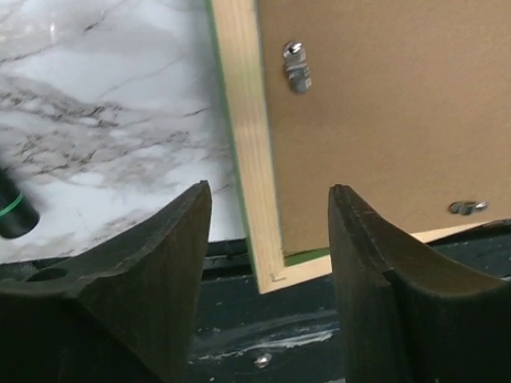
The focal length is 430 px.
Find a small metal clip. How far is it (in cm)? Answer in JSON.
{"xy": [296, 68], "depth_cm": 18.4}
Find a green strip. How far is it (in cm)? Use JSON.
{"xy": [7, 210], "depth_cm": 16.9}
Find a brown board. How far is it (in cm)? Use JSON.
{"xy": [460, 6], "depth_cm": 19.1}
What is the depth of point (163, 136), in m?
0.192
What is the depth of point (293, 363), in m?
0.302
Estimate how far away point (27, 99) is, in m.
0.167
